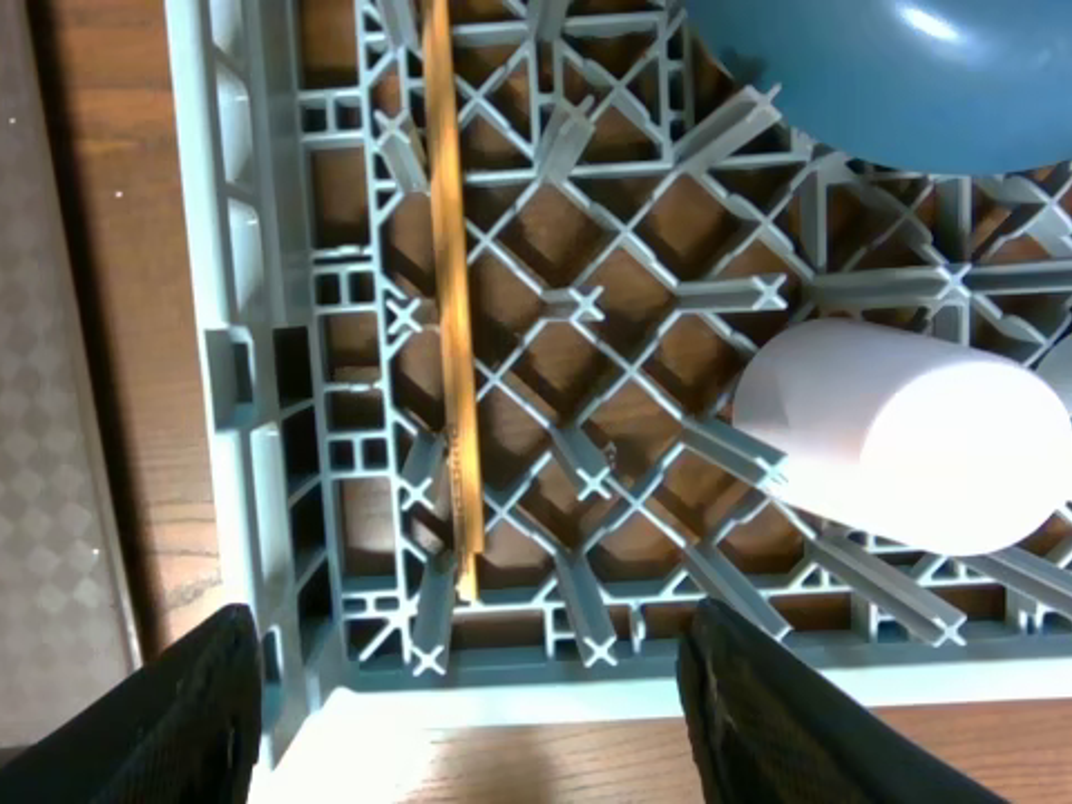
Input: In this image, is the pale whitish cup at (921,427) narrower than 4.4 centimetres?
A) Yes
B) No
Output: B)
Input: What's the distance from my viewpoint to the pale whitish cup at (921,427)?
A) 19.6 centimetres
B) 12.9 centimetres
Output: A)
